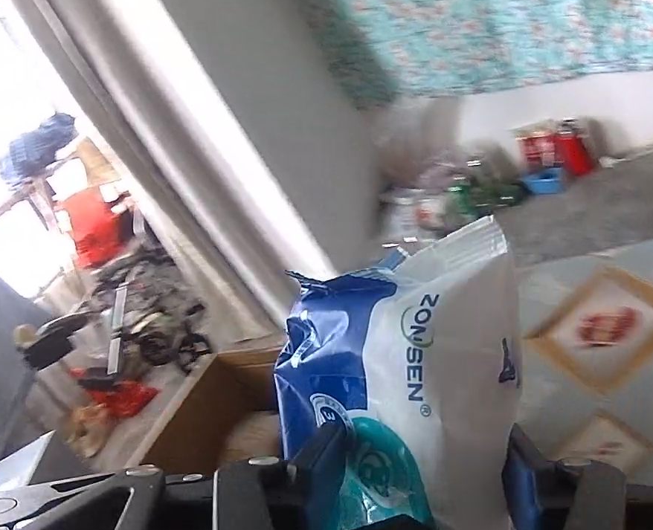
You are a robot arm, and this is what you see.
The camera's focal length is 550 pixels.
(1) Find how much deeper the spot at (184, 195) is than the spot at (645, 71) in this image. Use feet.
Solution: 2.2
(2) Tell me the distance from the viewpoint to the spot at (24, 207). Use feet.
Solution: 9.2
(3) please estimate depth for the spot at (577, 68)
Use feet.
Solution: 4.9
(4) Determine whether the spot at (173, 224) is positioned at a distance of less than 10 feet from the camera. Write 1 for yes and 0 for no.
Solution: 1
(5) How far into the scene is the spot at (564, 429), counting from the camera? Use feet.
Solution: 1.4
